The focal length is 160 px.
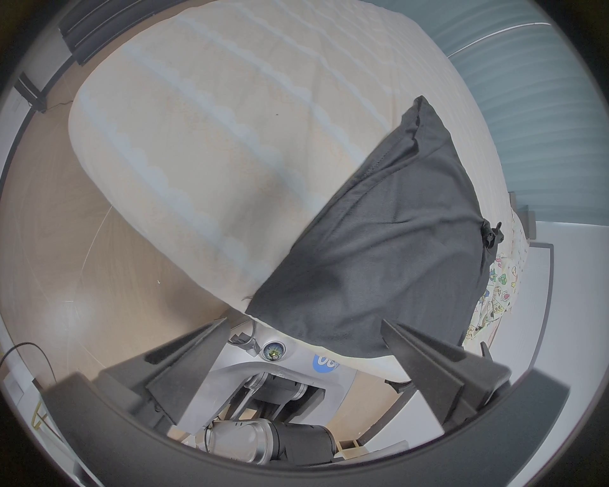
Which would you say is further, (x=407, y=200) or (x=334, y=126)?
(x=407, y=200)

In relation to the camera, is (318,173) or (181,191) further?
(318,173)

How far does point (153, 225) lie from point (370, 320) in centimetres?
22.6

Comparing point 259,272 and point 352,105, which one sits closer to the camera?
point 259,272

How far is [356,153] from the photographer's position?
6.06 inches

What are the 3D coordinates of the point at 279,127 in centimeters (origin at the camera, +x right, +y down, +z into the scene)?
(-2.1, -10.2, 12.6)

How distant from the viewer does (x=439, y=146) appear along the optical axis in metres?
0.19

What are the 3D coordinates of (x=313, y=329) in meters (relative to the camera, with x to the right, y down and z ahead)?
(0.009, 0.079, 0.142)

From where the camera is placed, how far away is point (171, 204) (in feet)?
0.34

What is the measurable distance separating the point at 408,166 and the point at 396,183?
0.116ft

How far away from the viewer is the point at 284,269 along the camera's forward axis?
13.0 centimetres

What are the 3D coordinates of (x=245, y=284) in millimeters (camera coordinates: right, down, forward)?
(-47, 33, 129)

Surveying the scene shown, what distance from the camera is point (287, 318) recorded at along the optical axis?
0.14 meters

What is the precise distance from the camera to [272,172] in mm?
127

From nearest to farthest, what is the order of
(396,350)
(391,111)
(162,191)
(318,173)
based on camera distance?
(396,350) < (162,191) < (318,173) < (391,111)

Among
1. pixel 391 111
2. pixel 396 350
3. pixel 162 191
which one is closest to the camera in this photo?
pixel 396 350

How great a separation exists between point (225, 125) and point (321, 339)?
20.8cm

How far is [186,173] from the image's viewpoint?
0.340ft

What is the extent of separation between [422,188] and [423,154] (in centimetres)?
4.6

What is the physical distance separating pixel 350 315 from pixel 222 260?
0.13 metres

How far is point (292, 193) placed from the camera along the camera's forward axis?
13.4cm

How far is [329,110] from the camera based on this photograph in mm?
141

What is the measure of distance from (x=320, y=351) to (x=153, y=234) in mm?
197
